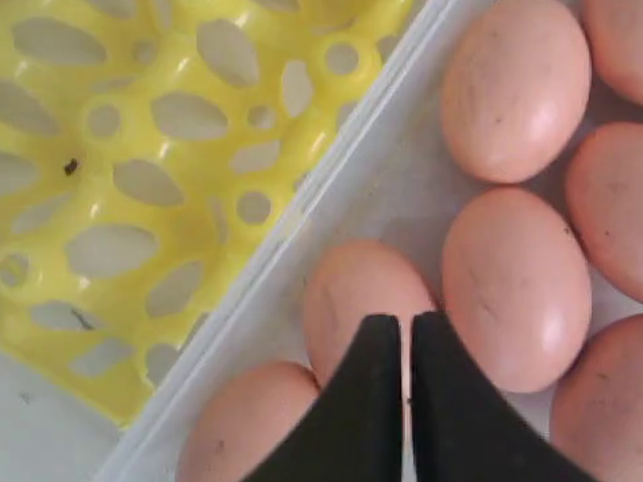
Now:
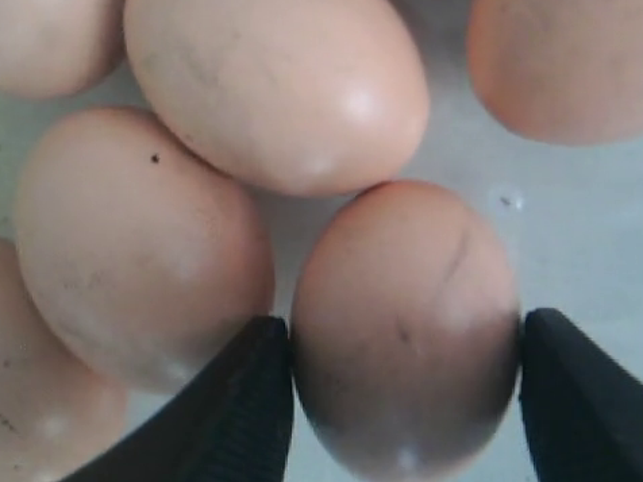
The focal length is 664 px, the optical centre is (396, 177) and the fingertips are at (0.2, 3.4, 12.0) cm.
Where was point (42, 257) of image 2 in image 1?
[490, 258]
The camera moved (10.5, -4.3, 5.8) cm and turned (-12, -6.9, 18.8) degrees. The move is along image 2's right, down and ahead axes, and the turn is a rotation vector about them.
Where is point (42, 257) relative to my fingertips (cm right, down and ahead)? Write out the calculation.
Match in image 1: (490, 258)
Lens distortion: small
Without the rotation = (490, 258) rotated by (12, 6.9, -18.8) degrees = (571, 72)
Parallax in x = 571 - 42 = 529 px
Pixels from centre = 571 - 396 = 175 px
Depth = (focal length · move right - pixels from centre · move ahead) / parallax = (664 · 10.5 - 175 · 5.8) / 529 = (6972 - 1015) / 529 = 5957 / 529 = 11.3 cm
Right of the camera = (x - centre x) · depth / focal length = (42 - 396) · 11.3 / 664 = -6.0 cm
Down from the camera = (y - centre y) · depth / focal length = (257 - 177) · 11.3 / 664 = 1.4 cm
From the fingertips = (right, down, depth) - fingertips = (-6.0, 1.4, 11.3) - (0.2, 3.4, 12.0) = (-6.2, -2.0, -0.7) cm
If I closed now, would that point be between the fingertips? no
